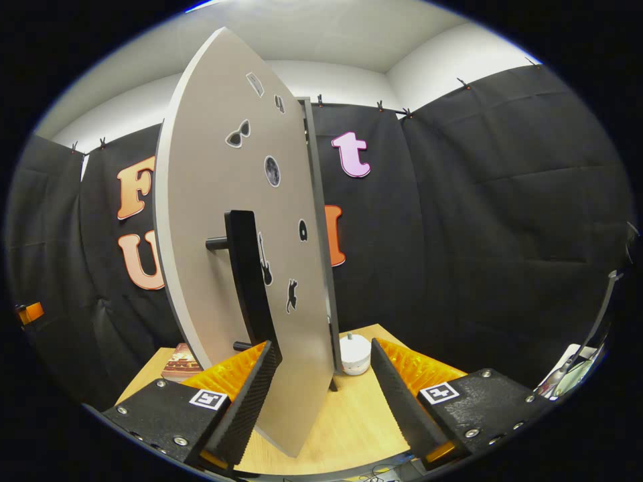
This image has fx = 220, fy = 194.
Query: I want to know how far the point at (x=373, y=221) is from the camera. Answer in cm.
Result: 48 centimeters
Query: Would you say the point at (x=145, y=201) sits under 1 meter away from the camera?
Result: yes
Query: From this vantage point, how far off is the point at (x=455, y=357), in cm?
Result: 42 centimeters
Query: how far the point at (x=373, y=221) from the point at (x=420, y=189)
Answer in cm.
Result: 18 centimeters
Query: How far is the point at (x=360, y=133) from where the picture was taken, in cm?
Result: 47 centimeters
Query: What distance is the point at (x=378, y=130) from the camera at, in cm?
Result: 48 centimeters
